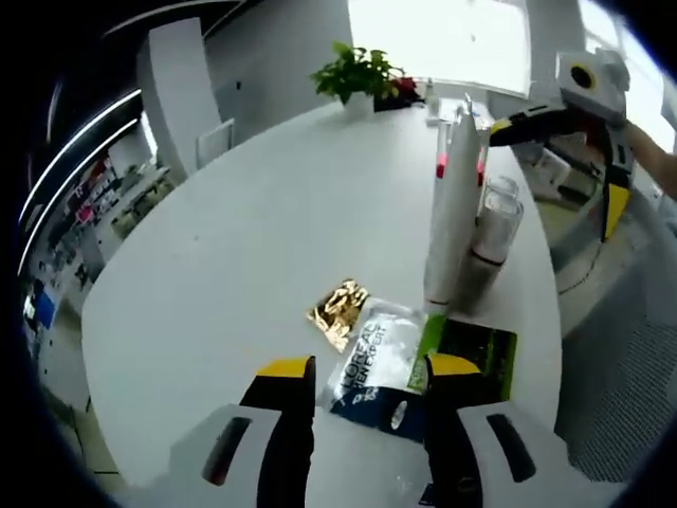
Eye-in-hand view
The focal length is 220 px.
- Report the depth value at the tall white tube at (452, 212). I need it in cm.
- 11.1cm
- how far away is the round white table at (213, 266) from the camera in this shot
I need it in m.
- 0.296m
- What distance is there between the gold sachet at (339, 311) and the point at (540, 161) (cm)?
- 180.1cm
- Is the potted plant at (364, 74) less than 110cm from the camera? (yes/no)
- Yes
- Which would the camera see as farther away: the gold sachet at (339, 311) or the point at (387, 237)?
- The point at (387, 237)
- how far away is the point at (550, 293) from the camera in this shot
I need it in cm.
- 19.4cm
